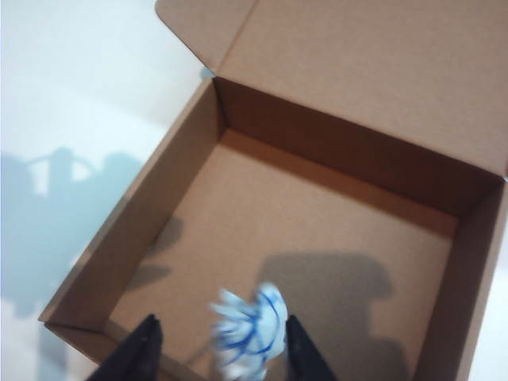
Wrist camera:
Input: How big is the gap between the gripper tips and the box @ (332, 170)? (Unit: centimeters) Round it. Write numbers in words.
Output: twenty-one centimetres
